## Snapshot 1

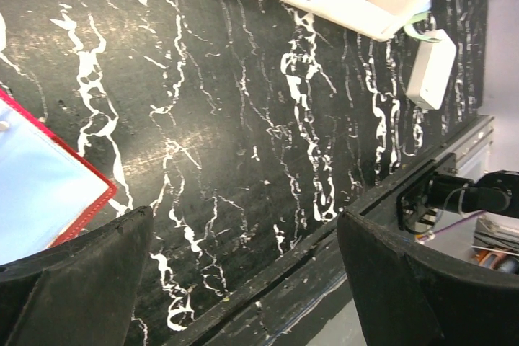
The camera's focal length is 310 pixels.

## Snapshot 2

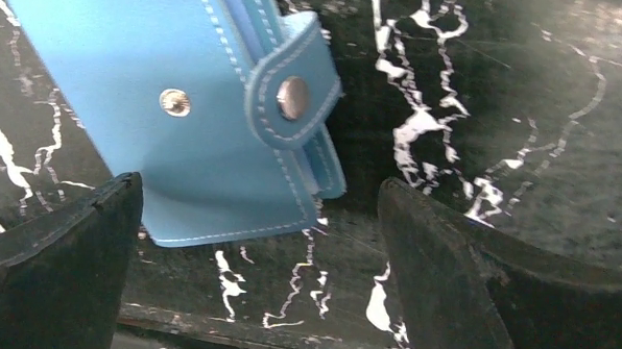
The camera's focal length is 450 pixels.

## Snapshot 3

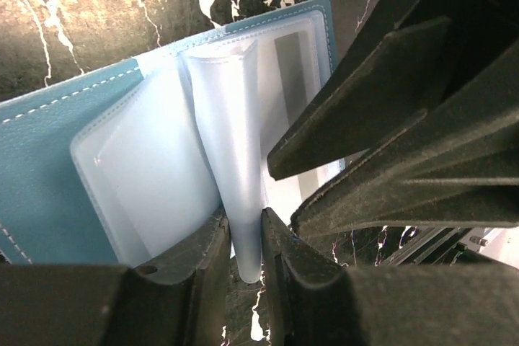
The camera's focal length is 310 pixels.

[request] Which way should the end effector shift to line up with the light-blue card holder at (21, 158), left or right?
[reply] left
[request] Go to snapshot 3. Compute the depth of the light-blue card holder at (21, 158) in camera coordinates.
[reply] 9.0 centimeters
